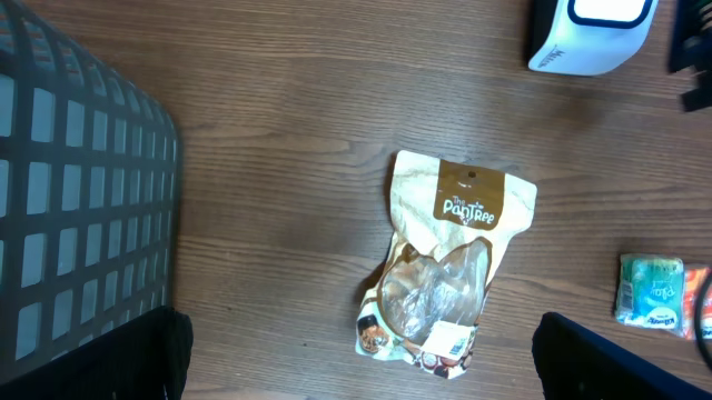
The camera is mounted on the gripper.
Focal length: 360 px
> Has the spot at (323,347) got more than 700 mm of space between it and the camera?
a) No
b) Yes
a
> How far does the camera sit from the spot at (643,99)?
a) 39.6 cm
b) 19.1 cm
a
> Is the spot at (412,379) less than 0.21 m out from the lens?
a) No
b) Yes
a
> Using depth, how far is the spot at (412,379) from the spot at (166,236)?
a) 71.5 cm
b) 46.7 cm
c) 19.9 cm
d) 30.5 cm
d
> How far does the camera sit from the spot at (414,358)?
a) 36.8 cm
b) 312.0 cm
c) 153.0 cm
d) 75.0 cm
a
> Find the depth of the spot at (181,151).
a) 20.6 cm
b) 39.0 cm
b
